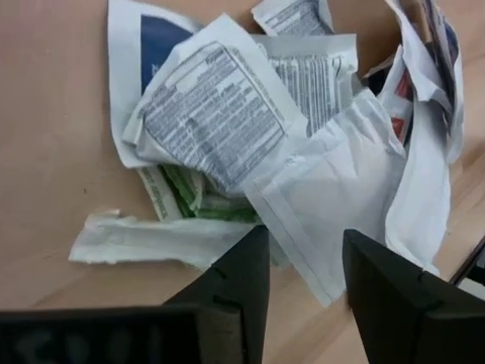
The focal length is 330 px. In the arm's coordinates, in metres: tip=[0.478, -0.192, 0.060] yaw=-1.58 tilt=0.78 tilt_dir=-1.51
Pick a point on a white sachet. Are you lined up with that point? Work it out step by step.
White sachet: pixel (332, 192)
Going straight down, the gripper lands at: (304, 239)
Error right in the image ≈ 0.013 m
Error up in the image ≈ 0.014 m
Image right, in the arm's axes = (cos(yaw), sin(yaw)) = (cos(-1.58), sin(-1.58)) = (-0.009, -1.000)
Image up, in the arm's axes = (-sin(yaw), cos(yaw)) = (1.000, -0.009)
Move = error right × image right + error up × image up = 0.013 × (-0.009, -1.000) + 0.014 × (1.000, -0.009) = (0.014, -0.013) m
Goal = tip + move = (0.478, -0.192) + (0.014, -0.013) = (0.492, -0.205) m
Distance to move = √(0.014² + (-0.013)²) = 0.019 m
Lined up (within 0.02 m)? 0.019 < 0.02, so yes
